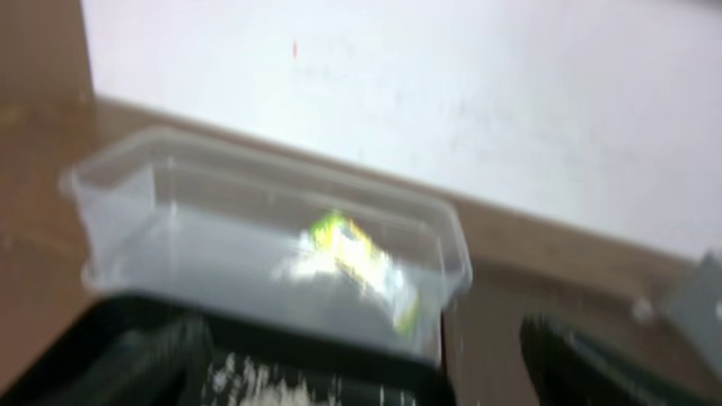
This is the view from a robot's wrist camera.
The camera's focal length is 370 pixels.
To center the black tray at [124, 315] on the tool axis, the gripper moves 184 mm to the left and 128 mm down.
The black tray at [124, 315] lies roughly 265 mm from the fingertips.
